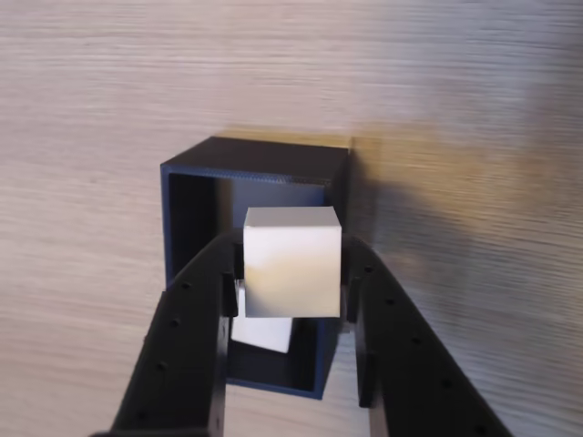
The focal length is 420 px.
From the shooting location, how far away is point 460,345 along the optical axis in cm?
15.4

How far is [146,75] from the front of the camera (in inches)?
6.41

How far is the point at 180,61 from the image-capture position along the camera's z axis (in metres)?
0.161

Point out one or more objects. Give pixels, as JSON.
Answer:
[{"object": "open black box", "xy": [255, 159]}, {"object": "white block", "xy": [292, 260]}]
